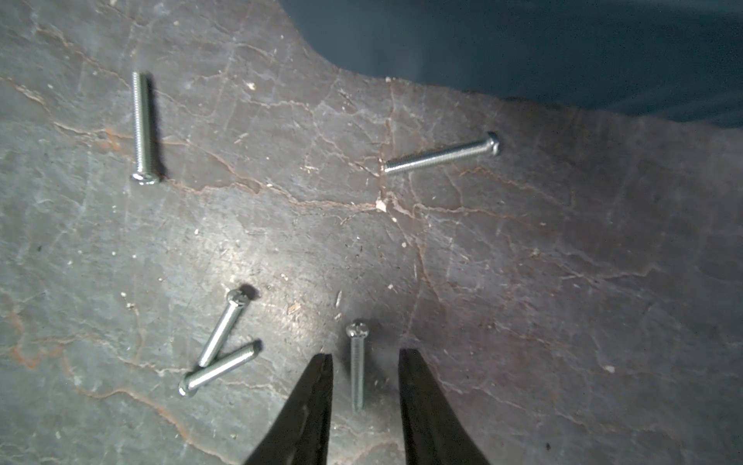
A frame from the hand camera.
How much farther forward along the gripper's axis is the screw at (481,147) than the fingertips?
About 4.0 cm along the axis.
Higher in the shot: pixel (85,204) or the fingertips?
Pixel (85,204) is higher in the shot.
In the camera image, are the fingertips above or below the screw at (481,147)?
In the camera image, the fingertips are below the screw at (481,147).
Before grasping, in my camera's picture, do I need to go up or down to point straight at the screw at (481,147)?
Up, in the image.
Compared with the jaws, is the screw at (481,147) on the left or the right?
For the screw at (481,147), it's right.
